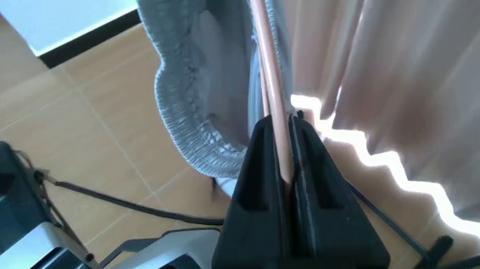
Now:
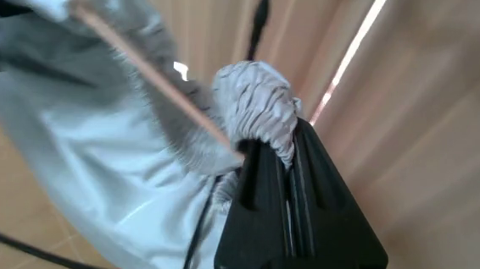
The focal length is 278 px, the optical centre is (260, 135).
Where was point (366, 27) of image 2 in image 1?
out of view
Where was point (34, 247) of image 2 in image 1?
[129, 201]
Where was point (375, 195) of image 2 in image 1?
[432, 115]
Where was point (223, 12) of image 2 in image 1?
out of view
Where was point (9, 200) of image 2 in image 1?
[104, 168]
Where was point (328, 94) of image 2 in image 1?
[363, 11]
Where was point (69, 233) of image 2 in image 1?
[152, 189]
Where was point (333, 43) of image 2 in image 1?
out of view
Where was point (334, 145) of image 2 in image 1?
[379, 68]
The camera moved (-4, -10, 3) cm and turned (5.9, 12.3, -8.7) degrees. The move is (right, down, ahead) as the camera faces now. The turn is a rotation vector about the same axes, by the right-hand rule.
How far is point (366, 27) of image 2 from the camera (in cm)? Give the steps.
Match in image 1: out of view, so can't triangulate
Depth by eye ≈ 58.4 cm
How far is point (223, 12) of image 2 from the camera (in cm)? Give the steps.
Match in image 1: out of view, so can't triangulate
Depth by eye ≈ 84.6 cm
